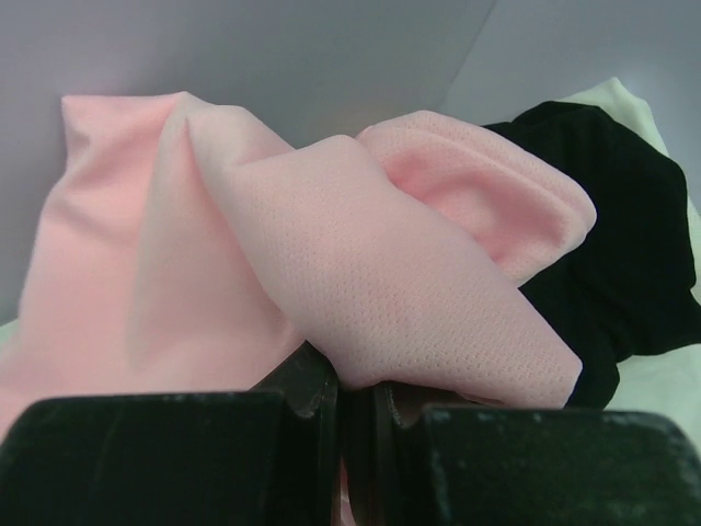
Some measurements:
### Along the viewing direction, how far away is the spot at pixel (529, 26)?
It's about 31.5 cm away.

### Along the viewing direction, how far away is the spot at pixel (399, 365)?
It's about 8.6 cm away.

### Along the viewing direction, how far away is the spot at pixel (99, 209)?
It's about 19.8 cm away.

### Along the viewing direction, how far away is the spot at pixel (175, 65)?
It's about 18.3 cm away.

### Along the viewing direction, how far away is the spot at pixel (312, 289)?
It's about 9.5 cm away.

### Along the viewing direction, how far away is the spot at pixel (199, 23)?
It's about 17.5 cm away.

